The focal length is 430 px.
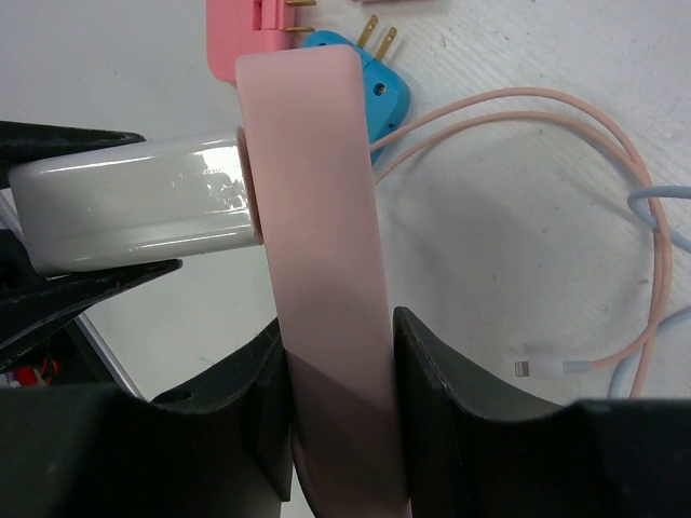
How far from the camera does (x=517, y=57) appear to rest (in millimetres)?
187

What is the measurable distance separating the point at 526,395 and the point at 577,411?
0.136 feet

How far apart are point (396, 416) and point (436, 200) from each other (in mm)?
129

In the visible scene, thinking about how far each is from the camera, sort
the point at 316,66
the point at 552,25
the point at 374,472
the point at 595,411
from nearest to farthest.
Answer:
the point at 595,411
the point at 316,66
the point at 374,472
the point at 552,25

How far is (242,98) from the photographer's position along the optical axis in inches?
3.67

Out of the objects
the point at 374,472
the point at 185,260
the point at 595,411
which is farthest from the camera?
the point at 185,260

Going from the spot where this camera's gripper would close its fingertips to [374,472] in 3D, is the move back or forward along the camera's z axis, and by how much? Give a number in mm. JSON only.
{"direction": "back", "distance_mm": 37}

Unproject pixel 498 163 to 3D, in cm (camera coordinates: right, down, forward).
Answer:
(6.7, -4.8, 19.7)

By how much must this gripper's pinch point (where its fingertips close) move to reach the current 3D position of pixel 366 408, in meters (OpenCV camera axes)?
(0.005, 0.018, -0.041)

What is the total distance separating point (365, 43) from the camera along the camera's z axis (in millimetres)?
218

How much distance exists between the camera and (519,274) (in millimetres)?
199

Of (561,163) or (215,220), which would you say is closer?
(215,220)

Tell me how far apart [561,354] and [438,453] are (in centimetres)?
14.8

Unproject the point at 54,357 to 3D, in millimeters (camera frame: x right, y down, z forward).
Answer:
(-265, 81, 371)

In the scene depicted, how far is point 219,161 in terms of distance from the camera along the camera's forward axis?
97 millimetres

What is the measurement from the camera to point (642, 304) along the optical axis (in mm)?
177

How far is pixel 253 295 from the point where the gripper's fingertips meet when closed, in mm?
141

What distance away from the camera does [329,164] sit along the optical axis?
9.6 centimetres

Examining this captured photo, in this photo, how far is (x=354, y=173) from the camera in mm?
96

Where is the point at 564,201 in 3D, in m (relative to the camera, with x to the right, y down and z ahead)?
(0.092, -0.028, 0.186)

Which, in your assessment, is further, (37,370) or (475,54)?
(37,370)

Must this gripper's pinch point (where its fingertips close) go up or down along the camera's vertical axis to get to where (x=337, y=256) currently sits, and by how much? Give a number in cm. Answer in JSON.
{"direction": "up", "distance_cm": 2.0}

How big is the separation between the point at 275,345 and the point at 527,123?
153 mm

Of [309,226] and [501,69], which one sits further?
[501,69]

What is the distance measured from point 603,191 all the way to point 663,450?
0.175 m

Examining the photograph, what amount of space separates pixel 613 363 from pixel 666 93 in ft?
0.370

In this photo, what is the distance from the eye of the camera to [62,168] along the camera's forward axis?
9.7 centimetres
